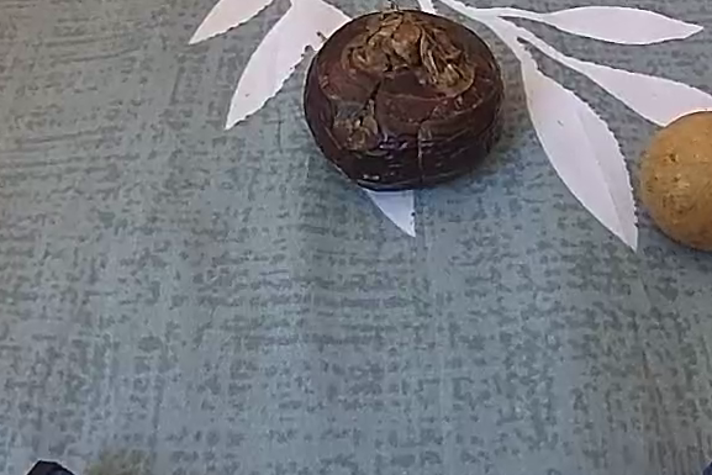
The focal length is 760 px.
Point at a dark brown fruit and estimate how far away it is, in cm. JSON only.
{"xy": [400, 96], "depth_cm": 14.1}
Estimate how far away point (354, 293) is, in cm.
13.6
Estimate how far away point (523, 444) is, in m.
0.118
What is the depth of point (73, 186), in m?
0.152
